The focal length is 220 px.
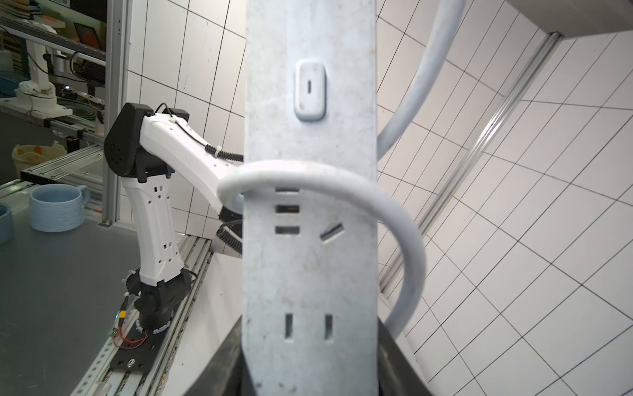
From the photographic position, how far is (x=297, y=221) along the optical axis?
8.1cm

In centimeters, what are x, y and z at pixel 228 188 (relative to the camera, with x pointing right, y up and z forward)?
(-2.9, 0.3, 8.1)

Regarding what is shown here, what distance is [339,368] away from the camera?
0.266ft

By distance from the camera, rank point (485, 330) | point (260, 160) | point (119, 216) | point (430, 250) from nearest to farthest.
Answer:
1. point (260, 160)
2. point (485, 330)
3. point (119, 216)
4. point (430, 250)

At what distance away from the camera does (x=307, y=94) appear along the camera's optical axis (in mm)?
78

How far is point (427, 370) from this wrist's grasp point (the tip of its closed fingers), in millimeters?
824

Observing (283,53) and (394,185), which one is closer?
(283,53)

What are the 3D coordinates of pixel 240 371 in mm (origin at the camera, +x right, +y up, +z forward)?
(-22, -54, 73)

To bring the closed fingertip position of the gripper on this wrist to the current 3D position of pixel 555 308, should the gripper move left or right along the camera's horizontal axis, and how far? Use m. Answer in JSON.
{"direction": "right", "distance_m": 0.522}

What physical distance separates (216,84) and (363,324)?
2.135 feet

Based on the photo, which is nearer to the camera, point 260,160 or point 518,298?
point 260,160

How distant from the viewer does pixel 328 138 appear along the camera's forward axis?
0.262 ft

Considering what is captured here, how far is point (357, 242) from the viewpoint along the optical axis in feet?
0.267

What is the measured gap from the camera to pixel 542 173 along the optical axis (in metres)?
0.551

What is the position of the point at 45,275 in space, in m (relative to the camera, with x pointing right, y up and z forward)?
(-0.587, -0.162, 0.495)

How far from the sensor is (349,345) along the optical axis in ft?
0.267

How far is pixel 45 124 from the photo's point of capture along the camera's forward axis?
36.25 inches

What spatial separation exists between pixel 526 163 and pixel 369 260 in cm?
76.7

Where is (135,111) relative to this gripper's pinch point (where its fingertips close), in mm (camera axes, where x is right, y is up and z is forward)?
(-258, 171, 237)

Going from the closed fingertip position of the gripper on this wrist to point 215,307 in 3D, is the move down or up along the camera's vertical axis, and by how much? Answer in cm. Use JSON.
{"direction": "down", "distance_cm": 22.3}

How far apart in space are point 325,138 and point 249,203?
36 mm

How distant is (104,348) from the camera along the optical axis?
434 millimetres

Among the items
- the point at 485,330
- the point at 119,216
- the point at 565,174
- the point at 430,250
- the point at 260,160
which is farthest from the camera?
the point at 430,250

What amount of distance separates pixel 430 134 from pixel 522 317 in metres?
0.495

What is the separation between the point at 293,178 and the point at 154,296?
49.8cm

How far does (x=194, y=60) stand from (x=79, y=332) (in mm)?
607

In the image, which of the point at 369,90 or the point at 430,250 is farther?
the point at 430,250
